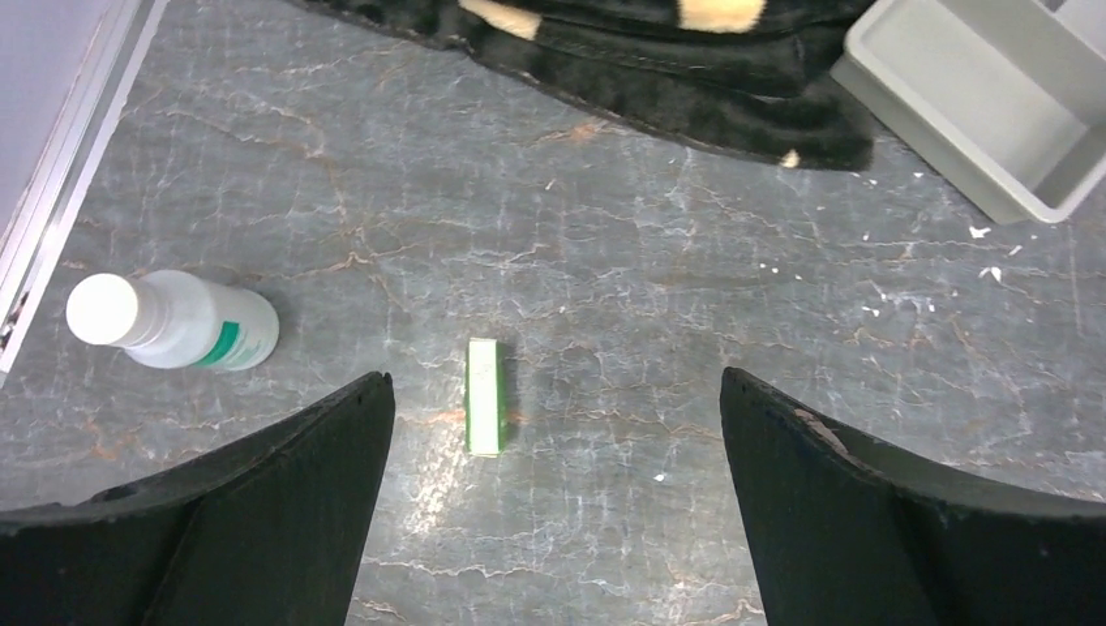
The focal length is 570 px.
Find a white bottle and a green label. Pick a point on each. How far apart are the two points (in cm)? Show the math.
White bottle: pixel (185, 322), depth ≈ 24.8 cm
Green label: pixel (228, 335), depth ≈ 27.4 cm
Difference across the image ≈ 0.8 cm
Depth difference = 27.4 − 24.8 = 2.6 cm
Total distance = √(difference across the image² + depth difference²) = √(0.8² + 2.6²) = 2.7 cm
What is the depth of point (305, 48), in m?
0.335
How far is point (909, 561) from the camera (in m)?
0.068
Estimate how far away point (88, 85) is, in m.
0.336
